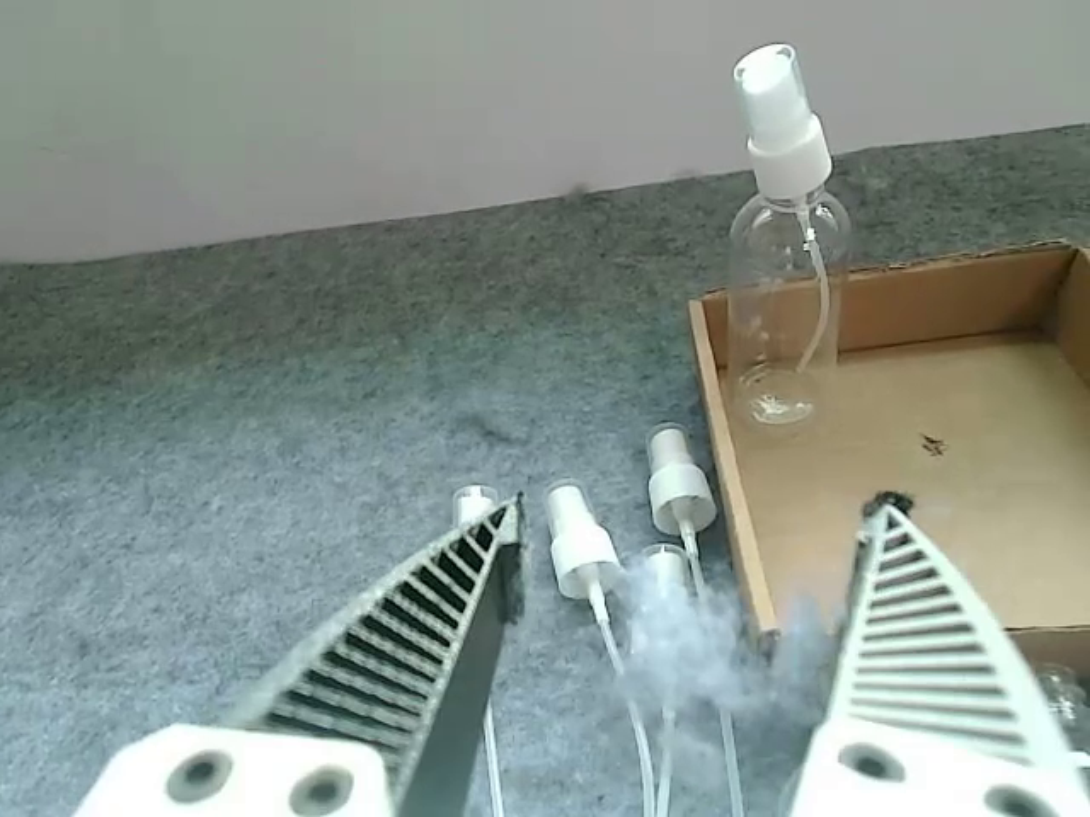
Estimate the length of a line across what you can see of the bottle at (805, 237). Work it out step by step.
Real size ≈ 3.9 cm
Opposite edges: (730, 236), (849, 239)
Size in pixels = √((849 − 730)² + (239 − 236)²) = 119 px
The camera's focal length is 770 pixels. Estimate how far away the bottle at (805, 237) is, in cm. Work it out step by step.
Distance from the camera = focal length × real size ÷ size in pixels = 770 × 3.9 ÷ 119 = 25.2 cm
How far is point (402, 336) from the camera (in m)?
0.398
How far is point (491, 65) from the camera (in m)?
0.411
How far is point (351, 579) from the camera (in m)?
0.300
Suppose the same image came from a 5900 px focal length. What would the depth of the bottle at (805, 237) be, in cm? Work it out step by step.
Distance from the camera = focal length × real size ÷ size in pixels = 5900 × 3.9 ÷ 119 = 193.4 cm
